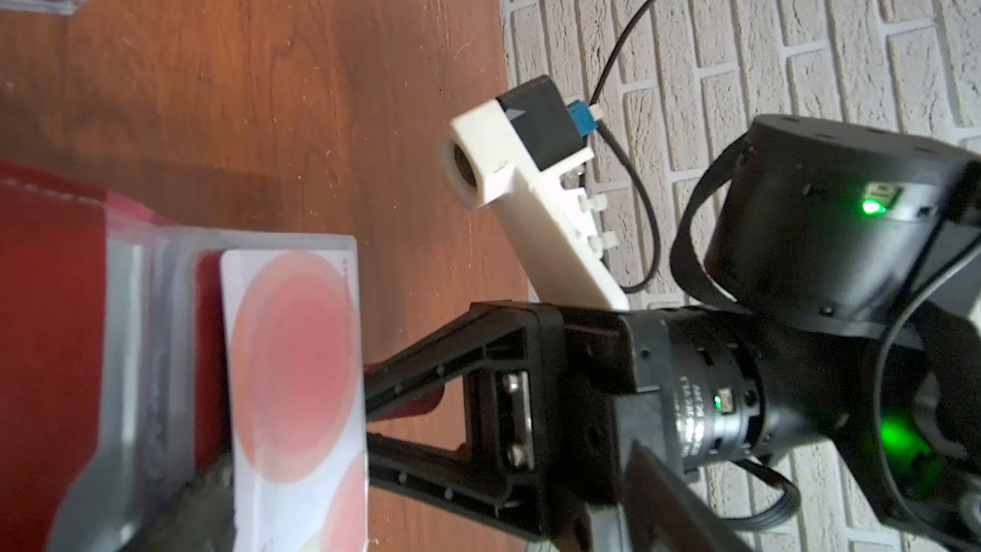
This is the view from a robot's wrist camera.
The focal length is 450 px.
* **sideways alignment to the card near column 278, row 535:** 32 mm left.
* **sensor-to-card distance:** 97 mm.
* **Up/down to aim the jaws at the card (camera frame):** Down.
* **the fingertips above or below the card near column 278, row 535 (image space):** Above.
